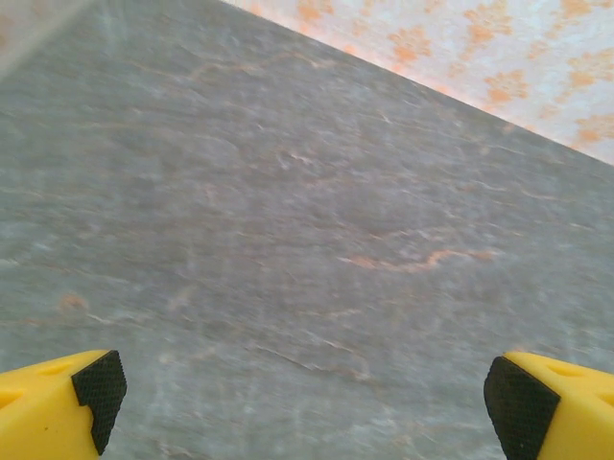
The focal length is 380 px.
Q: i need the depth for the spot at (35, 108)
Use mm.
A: Approx. 347 mm.
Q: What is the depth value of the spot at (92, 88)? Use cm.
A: Approx. 37.5 cm.
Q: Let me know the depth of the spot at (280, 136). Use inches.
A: Approx. 16.0 in.
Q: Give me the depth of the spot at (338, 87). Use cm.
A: Approx. 47.5 cm.
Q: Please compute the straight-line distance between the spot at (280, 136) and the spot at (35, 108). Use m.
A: Approx. 0.232 m.
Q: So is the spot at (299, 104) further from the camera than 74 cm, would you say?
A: No.
